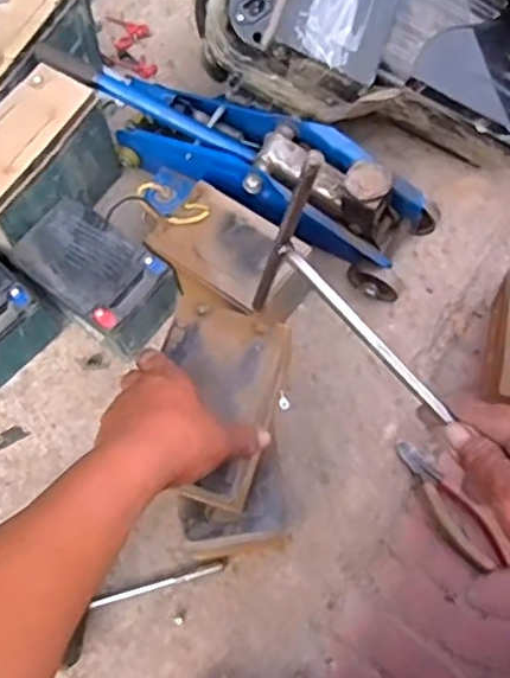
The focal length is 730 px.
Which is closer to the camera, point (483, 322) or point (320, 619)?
point (320, 619)

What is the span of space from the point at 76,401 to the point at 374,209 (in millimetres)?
383

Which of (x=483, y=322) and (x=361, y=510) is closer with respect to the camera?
(x=361, y=510)

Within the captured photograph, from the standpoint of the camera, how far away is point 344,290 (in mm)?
836

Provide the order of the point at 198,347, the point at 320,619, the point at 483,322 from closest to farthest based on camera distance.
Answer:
the point at 198,347
the point at 320,619
the point at 483,322

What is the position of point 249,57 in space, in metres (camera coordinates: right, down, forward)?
(-0.005, -0.278, 0.703)

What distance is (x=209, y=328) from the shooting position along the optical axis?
1.993ft

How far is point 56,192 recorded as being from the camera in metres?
0.780

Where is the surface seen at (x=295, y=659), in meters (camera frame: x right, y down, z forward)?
(0.041, 0.314, 0.736)

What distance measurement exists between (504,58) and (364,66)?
8.02 inches

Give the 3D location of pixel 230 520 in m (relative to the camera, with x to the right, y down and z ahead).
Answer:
(-0.021, 0.160, 0.655)

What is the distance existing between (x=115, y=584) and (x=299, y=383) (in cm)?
27.6

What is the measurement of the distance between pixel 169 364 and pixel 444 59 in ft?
1.655

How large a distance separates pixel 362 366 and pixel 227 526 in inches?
9.88

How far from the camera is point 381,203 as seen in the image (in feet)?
2.407

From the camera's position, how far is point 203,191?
0.782 metres

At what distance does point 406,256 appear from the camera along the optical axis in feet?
2.781

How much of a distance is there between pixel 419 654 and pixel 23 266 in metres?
0.565

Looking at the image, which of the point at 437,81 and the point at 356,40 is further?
the point at 437,81

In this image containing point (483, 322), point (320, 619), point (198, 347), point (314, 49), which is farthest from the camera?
point (483, 322)

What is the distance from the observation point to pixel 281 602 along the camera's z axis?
2.431 ft

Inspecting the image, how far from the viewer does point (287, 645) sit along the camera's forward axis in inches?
28.97

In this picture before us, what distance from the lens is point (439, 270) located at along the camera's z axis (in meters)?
0.853
